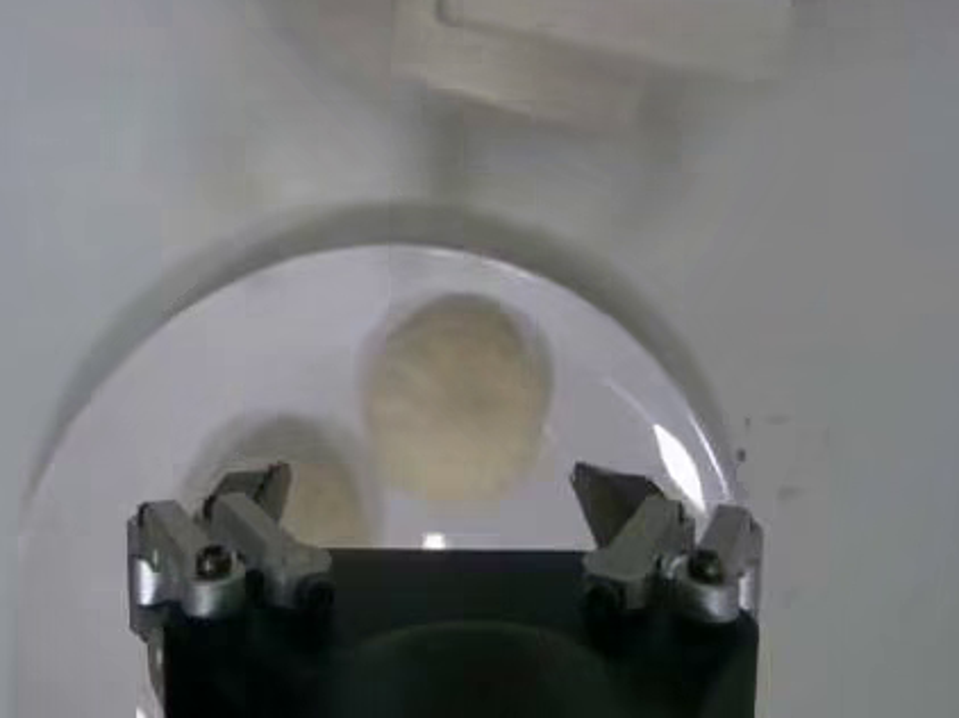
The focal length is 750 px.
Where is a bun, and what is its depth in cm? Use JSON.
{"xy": [455, 394], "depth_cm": 33.0}
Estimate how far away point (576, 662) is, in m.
0.128
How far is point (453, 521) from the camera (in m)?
0.332
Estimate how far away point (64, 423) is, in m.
0.320
